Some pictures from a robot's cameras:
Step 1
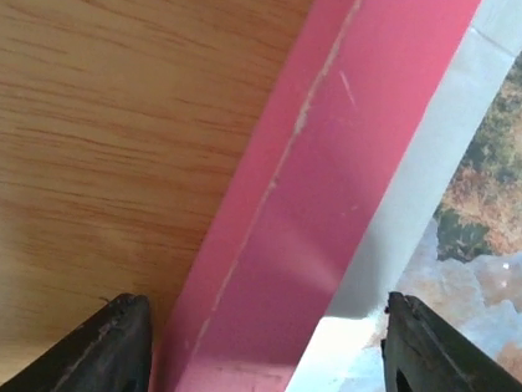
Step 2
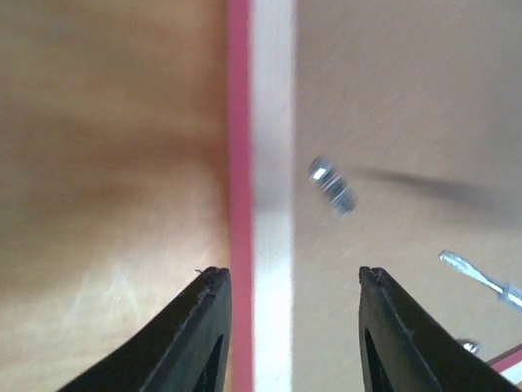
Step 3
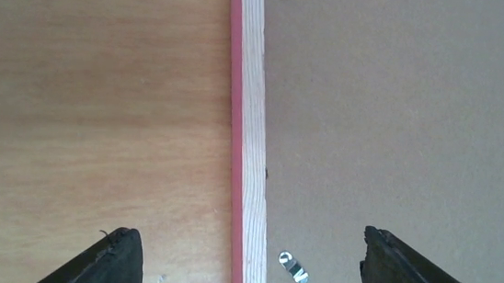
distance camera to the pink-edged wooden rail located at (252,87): 21.1 centimeters
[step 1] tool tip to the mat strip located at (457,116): 5.6 centimeters
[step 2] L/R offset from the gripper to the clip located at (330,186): Right by 1.2 centimeters
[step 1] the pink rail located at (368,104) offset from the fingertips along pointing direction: 0.6 centimeters
